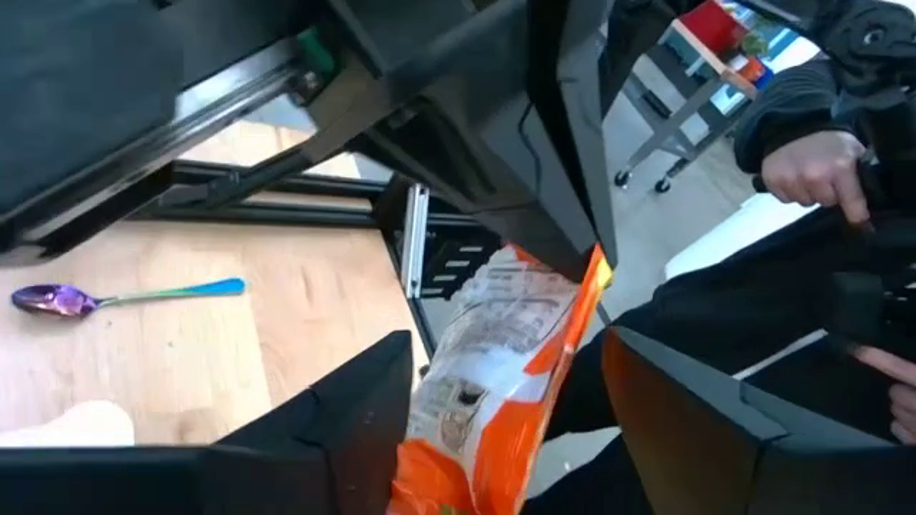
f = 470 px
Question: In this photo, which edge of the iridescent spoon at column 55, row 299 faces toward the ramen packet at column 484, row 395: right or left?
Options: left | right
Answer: right

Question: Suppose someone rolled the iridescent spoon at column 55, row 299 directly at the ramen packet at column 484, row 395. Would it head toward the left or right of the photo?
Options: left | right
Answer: right

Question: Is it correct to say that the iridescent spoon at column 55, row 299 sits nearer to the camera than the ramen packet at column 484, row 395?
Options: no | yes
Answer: no

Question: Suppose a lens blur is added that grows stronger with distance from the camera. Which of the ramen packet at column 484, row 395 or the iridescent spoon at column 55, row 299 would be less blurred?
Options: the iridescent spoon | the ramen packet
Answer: the ramen packet

